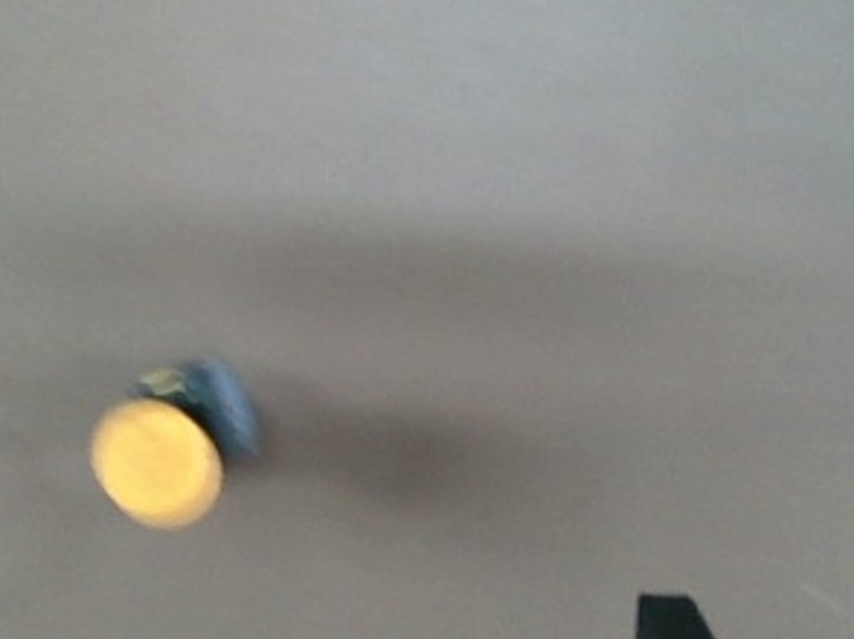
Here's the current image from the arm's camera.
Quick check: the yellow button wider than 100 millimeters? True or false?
false
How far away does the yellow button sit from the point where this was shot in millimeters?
367
